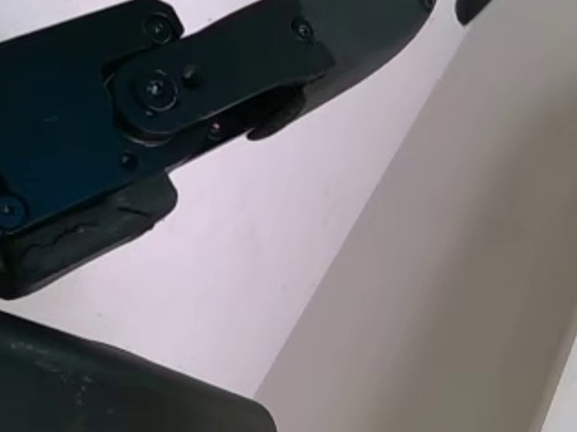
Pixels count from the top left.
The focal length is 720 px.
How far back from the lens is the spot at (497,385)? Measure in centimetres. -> 93.2
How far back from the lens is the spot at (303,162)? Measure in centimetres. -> 61.4
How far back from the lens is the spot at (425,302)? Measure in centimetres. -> 99.5
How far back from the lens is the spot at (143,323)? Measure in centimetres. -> 45.4
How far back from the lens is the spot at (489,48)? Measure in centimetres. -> 111.7
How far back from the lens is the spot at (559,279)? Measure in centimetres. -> 100.0
